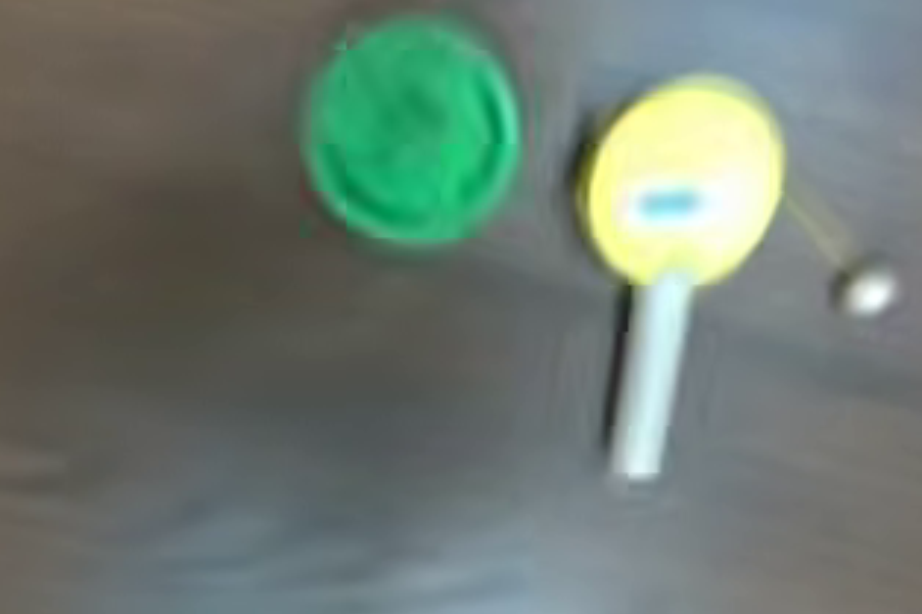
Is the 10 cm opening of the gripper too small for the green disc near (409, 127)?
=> no
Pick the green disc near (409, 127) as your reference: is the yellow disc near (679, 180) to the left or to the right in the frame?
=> right
